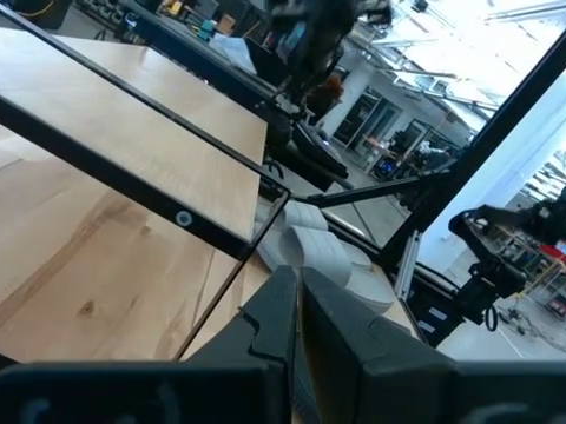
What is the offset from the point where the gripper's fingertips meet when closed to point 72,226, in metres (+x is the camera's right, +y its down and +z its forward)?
(-0.168, -0.008, 0.177)

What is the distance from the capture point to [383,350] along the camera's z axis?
6.1 centimetres

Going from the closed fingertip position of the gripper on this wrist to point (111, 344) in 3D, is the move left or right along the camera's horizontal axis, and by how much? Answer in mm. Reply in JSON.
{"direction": "left", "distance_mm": 111}

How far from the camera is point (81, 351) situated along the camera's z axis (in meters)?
0.216

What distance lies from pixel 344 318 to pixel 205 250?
30.6 cm

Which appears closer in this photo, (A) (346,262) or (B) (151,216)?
(B) (151,216)

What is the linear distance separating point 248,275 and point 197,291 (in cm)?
7.1

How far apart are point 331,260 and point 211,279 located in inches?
8.60

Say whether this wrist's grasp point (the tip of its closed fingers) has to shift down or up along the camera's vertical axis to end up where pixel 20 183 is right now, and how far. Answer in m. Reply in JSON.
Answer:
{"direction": "up", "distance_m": 0.043}

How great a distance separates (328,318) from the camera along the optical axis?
0.074 metres

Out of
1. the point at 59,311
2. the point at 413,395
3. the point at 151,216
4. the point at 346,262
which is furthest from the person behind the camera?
the point at 346,262

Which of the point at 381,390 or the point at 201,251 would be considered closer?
the point at 381,390

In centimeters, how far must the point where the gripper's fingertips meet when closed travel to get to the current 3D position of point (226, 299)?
23.2

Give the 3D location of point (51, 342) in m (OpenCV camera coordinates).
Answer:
(-0.133, 0.075, 0.209)

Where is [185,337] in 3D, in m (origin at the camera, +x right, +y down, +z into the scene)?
(-0.070, 0.091, 0.270)

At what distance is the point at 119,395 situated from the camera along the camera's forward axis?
0.111 feet

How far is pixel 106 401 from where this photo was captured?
3.4cm

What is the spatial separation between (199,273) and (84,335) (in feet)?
0.393

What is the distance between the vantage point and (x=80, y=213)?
0.304 meters

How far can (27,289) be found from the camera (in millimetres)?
226

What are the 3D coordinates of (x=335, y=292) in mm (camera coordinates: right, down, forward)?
(12, 18, 87)

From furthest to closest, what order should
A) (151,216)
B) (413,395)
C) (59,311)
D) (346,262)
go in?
(346,262) > (151,216) > (59,311) > (413,395)

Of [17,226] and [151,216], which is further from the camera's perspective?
[151,216]

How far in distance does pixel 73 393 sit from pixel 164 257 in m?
0.301

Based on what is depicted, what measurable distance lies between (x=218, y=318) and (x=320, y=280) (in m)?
0.230

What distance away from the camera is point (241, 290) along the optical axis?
352 mm

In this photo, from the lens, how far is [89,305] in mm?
244
